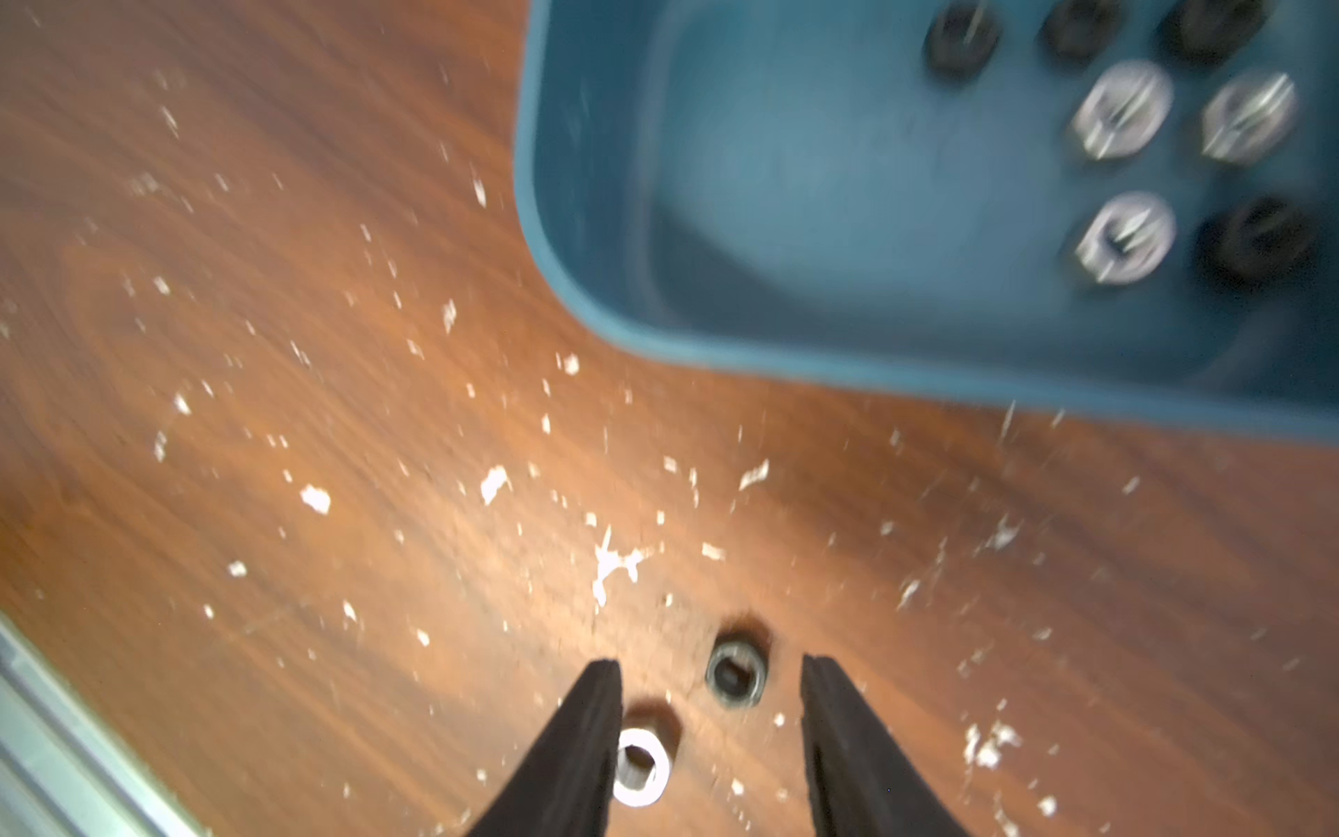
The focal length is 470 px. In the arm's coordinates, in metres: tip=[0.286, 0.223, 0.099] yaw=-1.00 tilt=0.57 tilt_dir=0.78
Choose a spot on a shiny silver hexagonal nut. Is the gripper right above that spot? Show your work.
Shiny silver hexagonal nut: at (1127, 106)
Where the gripper would land: (736, 589)
Offset right in the picture ≈ 0.131 m
Offset up in the picture ≈ 0.157 m
Picture right, in the arm's axes = (cos(yaw), sin(yaw)) = (cos(-1.00), sin(-1.00)) = (0.540, -0.841)
Picture up, in the arm's axes = (-sin(yaw), cos(yaw)) = (0.841, 0.540)
Move = offset right * picture right + offset up * picture up = 0.131 * (0.540, -0.841) + 0.157 * (0.841, 0.540) = (0.203, -0.025) m
Target = tip + move = (0.286, 0.223) + (0.203, -0.025) = (0.489, 0.198) m
Length of the move = sqrt(0.203^2 + (-0.025)^2) = 0.205 m
Lined up (within 0.02 m)? 0.205 >= 0.02, so no
